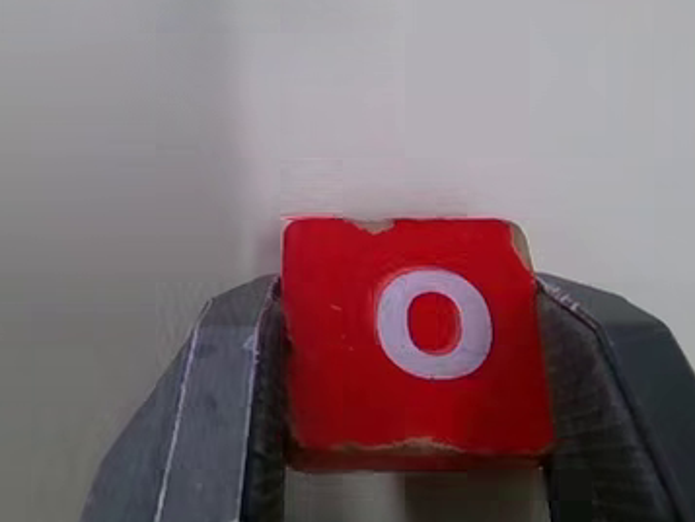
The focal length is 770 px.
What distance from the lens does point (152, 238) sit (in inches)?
4.49

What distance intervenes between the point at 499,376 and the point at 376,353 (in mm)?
15

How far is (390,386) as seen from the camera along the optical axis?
0.301ft

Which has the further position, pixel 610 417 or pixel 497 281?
pixel 497 281

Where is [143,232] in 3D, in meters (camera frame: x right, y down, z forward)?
(-0.031, -0.004, 0.114)

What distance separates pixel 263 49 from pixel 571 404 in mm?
76

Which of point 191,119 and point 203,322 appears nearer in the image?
point 203,322

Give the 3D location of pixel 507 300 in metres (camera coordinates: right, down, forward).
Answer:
(0.020, 0.005, 0.098)

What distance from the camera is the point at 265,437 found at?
70mm

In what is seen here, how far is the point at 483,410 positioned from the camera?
9.1 cm

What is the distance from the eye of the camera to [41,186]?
0.116m

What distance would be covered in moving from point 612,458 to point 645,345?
0.039ft

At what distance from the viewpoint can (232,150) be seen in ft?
0.393

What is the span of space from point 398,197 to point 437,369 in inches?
1.36

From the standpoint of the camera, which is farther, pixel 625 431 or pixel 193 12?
pixel 193 12

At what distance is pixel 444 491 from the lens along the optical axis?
0.341 feet

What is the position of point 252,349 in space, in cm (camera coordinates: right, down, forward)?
(-1.0, 0.9, 7.7)

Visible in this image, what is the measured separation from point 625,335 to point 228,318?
0.133ft

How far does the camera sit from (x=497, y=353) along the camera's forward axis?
0.311ft

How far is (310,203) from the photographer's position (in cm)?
11.8
